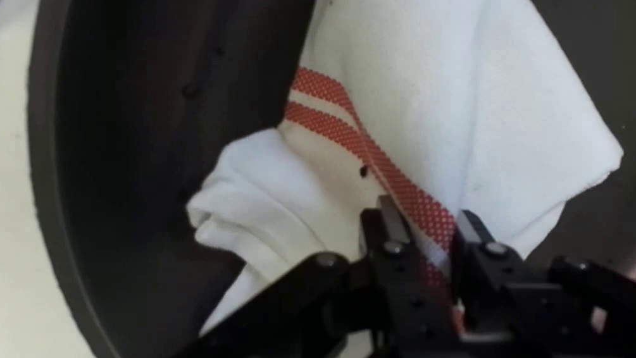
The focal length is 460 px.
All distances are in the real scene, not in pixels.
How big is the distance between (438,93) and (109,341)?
0.428 ft

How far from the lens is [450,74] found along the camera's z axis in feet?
0.453

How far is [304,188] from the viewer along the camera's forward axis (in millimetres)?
170

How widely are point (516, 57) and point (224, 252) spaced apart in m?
0.137

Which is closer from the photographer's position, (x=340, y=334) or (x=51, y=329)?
(x=340, y=334)

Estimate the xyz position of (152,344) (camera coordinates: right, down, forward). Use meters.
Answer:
(-0.059, 0.059, 0.168)

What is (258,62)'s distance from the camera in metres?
0.187

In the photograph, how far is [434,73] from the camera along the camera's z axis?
0.137 m

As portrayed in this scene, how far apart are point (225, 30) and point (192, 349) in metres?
0.127

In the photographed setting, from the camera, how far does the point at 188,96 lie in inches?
7.19

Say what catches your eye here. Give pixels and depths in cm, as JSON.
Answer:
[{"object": "black pan", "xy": [120, 157], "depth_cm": 16.7}]

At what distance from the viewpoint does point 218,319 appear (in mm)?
189

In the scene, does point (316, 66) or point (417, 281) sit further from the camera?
point (316, 66)

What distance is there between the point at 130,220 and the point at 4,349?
0.100m

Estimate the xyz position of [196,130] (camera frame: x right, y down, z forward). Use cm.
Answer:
(-4.9, -2.0, 18.9)

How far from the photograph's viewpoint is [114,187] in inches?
6.49

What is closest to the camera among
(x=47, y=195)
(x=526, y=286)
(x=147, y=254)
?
(x=526, y=286)

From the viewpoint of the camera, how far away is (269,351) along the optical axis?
94 mm
